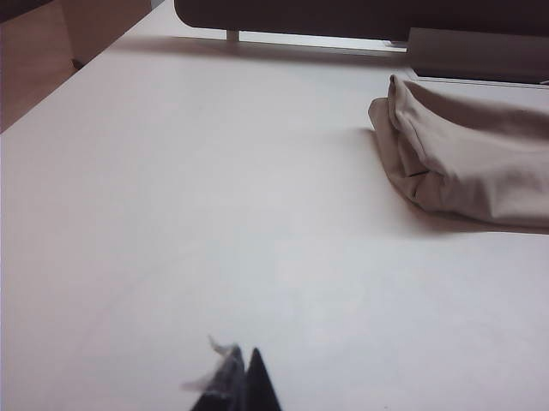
camera distance point (345, 223) minus point (181, 277)	5.7 centimetres
additional distance point (184, 15) beyond point (13, 149)	31.3 centimetres
farther from viewpoint point (437, 121) vs point (382, 336)	Point (437, 121)
